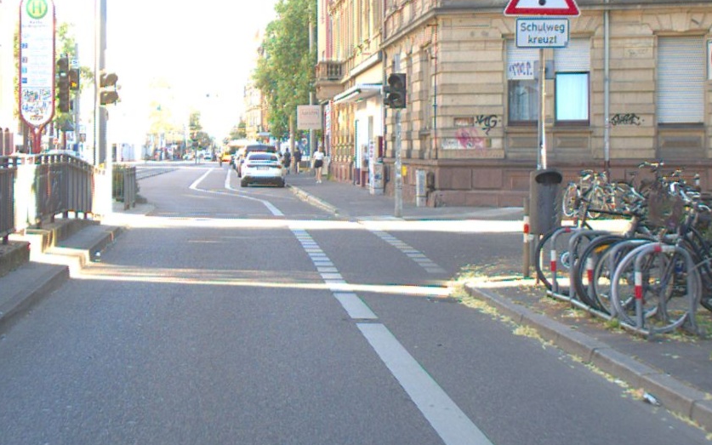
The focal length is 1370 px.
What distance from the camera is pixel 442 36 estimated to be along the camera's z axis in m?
34.4

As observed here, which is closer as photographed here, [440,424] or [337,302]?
[440,424]

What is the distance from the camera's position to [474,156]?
113ft

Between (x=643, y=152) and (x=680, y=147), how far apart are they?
90 centimetres

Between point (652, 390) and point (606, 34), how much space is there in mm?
25460

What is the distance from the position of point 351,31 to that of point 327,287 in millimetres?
44053

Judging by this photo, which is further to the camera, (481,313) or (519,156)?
(519,156)

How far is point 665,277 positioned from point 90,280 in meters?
7.04

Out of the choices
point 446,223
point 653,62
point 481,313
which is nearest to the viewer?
point 481,313

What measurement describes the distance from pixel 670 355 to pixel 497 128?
24508 mm

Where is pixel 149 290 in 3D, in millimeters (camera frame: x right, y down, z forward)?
(-2272, 708, 15022)

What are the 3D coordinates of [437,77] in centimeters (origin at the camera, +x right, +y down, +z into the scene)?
(208, -353, 3507)

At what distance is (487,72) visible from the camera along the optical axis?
34218 mm

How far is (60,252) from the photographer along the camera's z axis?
17783 millimetres

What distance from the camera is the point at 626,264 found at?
11113 millimetres

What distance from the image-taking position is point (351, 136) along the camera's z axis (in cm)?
5932

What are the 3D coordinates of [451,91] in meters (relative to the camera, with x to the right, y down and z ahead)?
(2.38, -3.12, 34.36)

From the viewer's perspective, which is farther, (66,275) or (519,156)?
(519,156)

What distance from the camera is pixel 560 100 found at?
114ft

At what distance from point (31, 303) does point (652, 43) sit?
23643 millimetres

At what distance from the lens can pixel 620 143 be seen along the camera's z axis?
33741mm

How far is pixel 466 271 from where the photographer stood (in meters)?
17.8

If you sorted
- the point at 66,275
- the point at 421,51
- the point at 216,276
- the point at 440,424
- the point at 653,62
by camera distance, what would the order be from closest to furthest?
the point at 440,424, the point at 66,275, the point at 216,276, the point at 653,62, the point at 421,51
